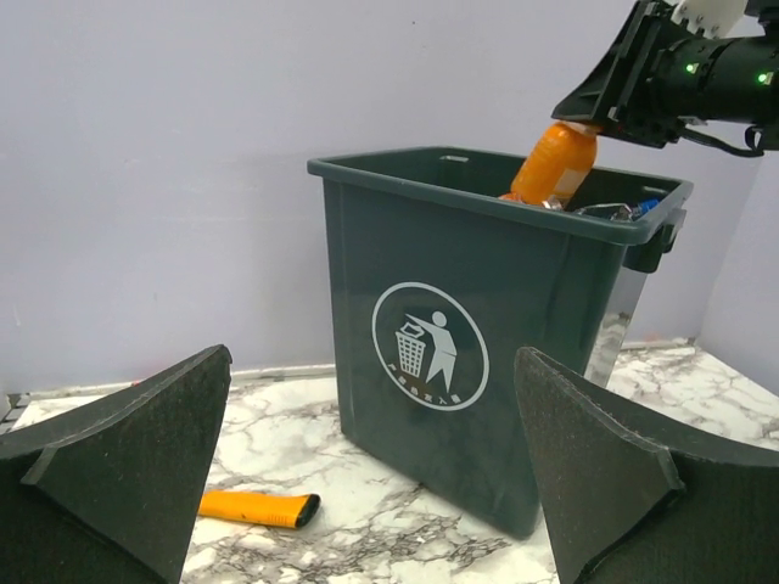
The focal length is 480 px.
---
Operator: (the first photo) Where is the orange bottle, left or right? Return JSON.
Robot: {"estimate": "right"}
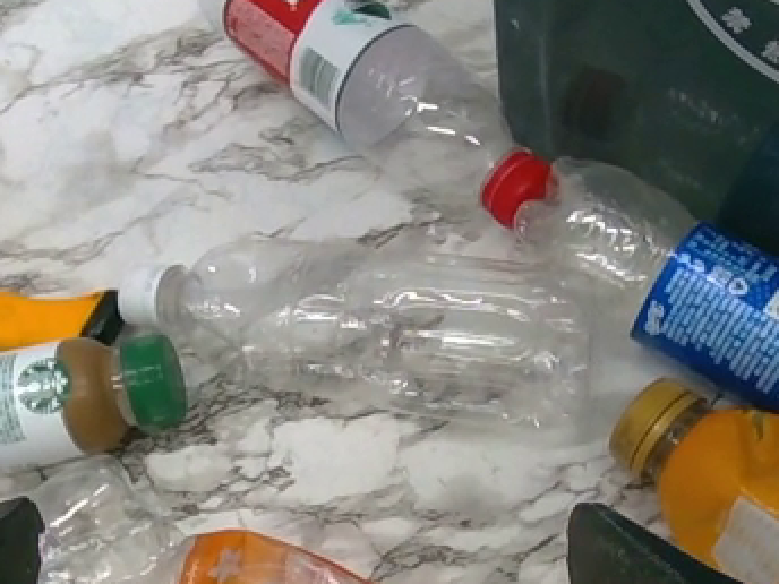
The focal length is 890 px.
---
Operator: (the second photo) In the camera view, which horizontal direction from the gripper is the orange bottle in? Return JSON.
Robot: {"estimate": "right"}
